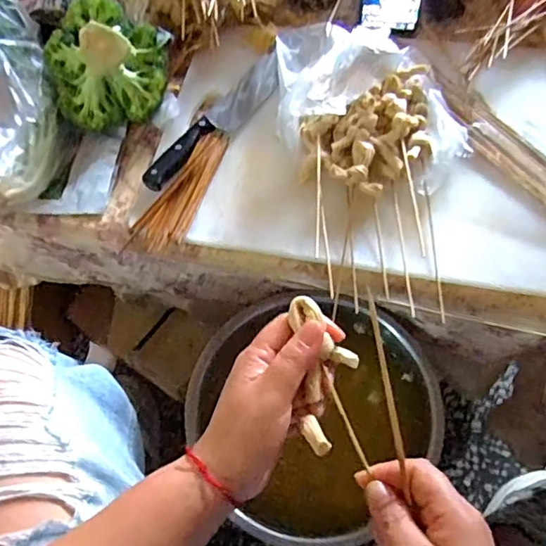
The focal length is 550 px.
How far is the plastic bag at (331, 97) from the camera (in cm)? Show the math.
Opposite edges: (278, 129), (465, 129)
Actual size ≈ 18.7 cm
Apparent size = 465 − 278 = 187 px
Depth = focal length × actual size ÷ apparent size = 550 × 18.7 ÷ 187 = 55.0 cm
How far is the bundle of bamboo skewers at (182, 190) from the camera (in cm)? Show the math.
Opposite edges: (216, 132), (121, 253)
Actual size ≈ 16.4 cm
Apparent size = √((216 − 121)² + (253 − 132)²) = 154 px
Depth = focal length × actual size ÷ apparent size = 550 × 16.4 ÷ 154 = 58.6 cm
